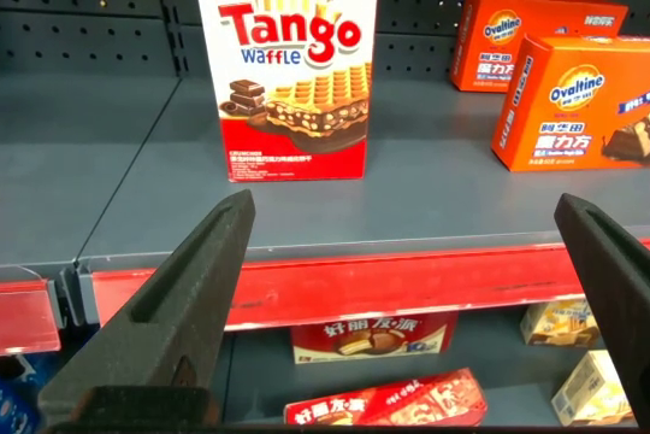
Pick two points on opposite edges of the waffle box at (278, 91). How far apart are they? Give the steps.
Physical span ≈ 10.6 cm
Edges: (214, 91), (371, 91)
Span in pixels = 371 - 214 = 157 px
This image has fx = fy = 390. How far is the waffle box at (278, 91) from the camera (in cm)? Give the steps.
Depth = focal length · physical span / span in pixels = 390 · 10.6 / 157 = 26.3 cm
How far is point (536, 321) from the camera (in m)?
0.71
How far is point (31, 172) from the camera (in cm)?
28.0
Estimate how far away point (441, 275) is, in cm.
26.4
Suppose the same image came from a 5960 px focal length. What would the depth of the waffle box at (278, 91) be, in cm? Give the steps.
Depth = focal length · physical span / span in pixels = 5960 · 10.6 / 157 = 402.4 cm
